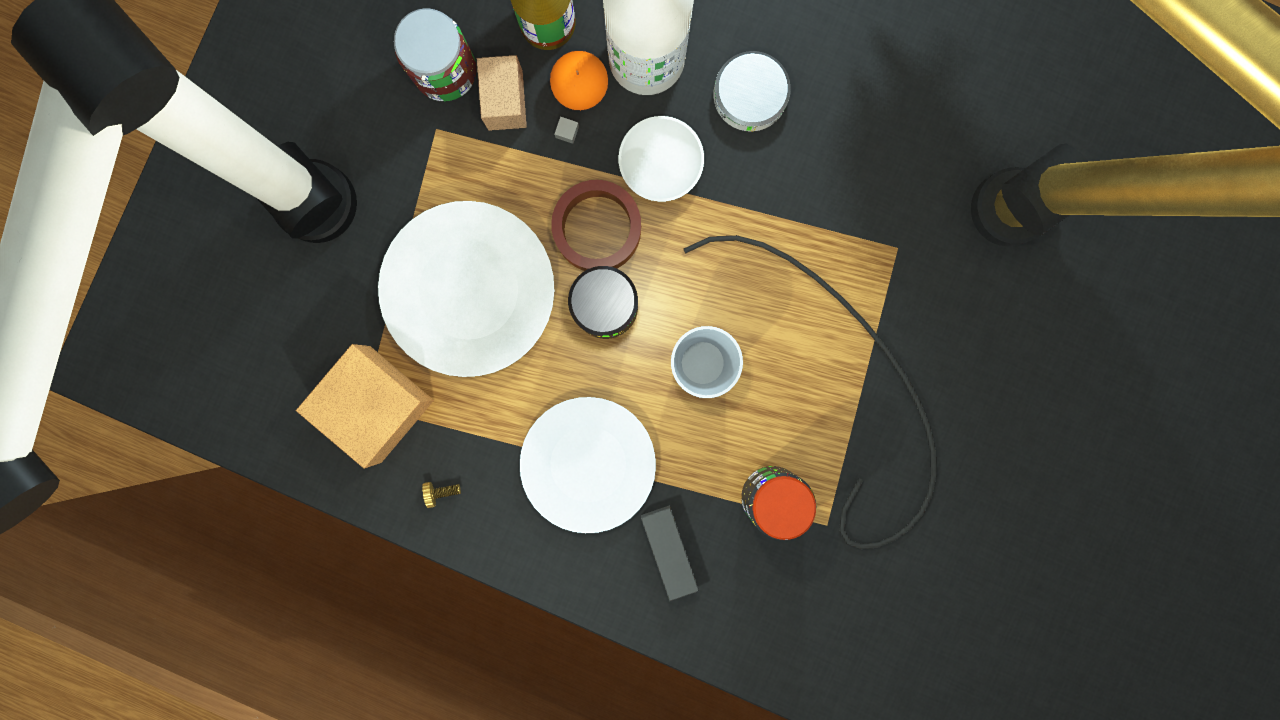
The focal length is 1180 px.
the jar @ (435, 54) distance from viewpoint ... 1.23 meters.
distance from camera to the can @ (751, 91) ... 1.32 meters.
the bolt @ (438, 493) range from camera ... 1.33 meters.
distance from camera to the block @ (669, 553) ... 1.32 meters.
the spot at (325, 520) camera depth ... 2.09 meters.
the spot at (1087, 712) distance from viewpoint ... 1.34 meters.
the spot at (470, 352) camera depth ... 1.34 meters.
